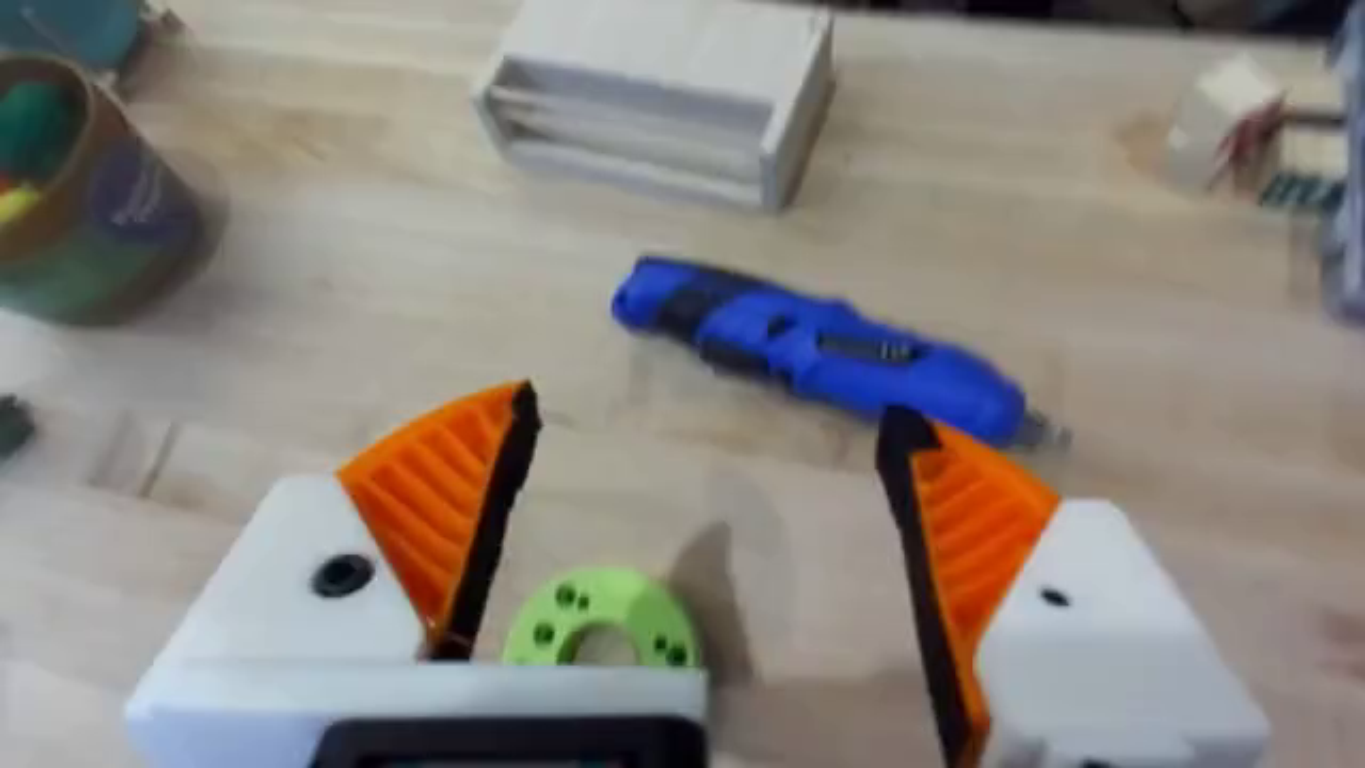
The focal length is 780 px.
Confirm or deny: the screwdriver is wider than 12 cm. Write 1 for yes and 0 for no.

0

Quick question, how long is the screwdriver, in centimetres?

around 22.0 cm

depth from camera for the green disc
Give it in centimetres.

around 34.3 cm

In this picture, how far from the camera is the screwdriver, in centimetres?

around 35.9 cm

